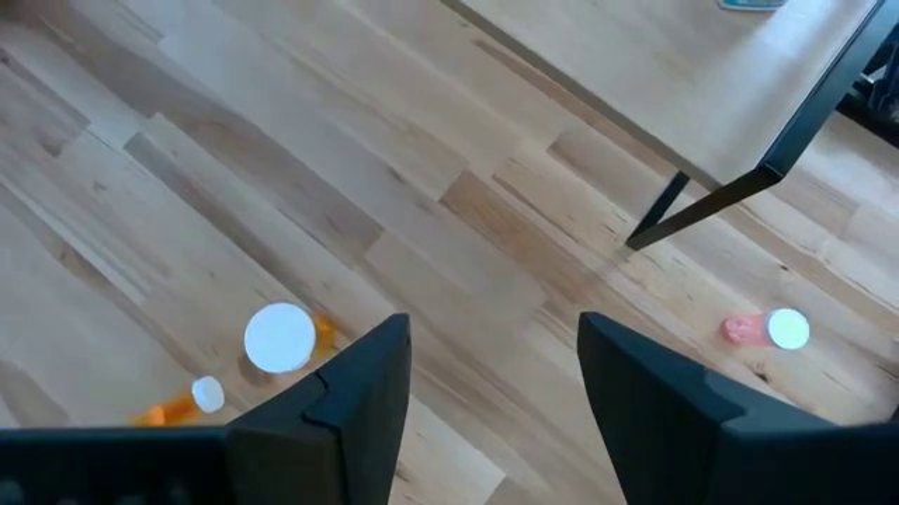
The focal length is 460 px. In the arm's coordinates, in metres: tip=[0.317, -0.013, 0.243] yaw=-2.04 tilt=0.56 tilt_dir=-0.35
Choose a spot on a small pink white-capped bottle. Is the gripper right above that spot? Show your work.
Small pink white-capped bottle: pixel (778, 328)
Spot straight below the gripper: (497, 339)
Gap right in the image ≈ 0.184 m
Gap up in the image ≈ 0.006 m
Image right, in the arm's axes = (cos(yaw), sin(yaw)) = (cos(-2.04), sin(-2.04)) = (-0.452, -0.892)
Image up, in the arm's axes = (-sin(yaw), cos(yaw)) = (0.892, -0.452)
Move = gap right × image right + gap up × image up = 0.184 × (-0.452, -0.892) + 0.006 × (0.892, -0.452) = (-0.078, -0.167) m
Goal = tip + move = (0.317, -0.013) + (-0.078, -0.167) = (0.239, -0.180) m
Distance to move = √((-0.078)² + (-0.167)²) = 0.184 m
Lined up (within 0.02 m)? 0.184 ≥ 0.02, so no
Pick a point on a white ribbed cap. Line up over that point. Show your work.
White ribbed cap: pixel (278, 335)
Spot straight below the gripper: (497, 339)
Gap right in the image ≈ -0.144 m
Gap up in the image ≈ 0.001 m
Image right, in the arm's axes = (cos(yaw), sin(yaw)) = (cos(-2.04), sin(-2.04)) = (-0.452, -0.892)
Image up, in the arm's axes = (-sin(yaw), cos(yaw)) = (0.892, -0.452)
Move = gap right × image right + gap up × image up = -0.144 × (-0.452, -0.892) + 0.001 × (0.892, -0.452) = (0.066, 0.128) m
Goal = tip + move = (0.317, -0.013) + (0.066, 0.128) = (0.383, 0.115) m
Distance to move = √(0.066² + 0.128²) = 0.144 m
Lined up before moving (within 0.02 m)? 0.144 ≥ 0.02, so no
